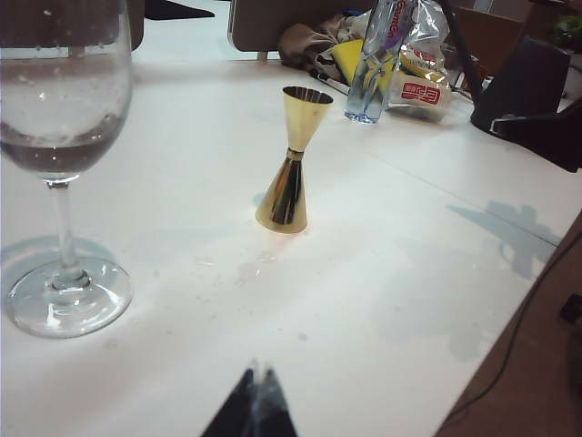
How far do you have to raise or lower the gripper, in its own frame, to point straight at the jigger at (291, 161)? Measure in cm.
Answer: 5.6cm down.
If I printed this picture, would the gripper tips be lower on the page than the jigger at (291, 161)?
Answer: Yes.
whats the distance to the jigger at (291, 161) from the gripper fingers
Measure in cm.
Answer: 29.3cm.
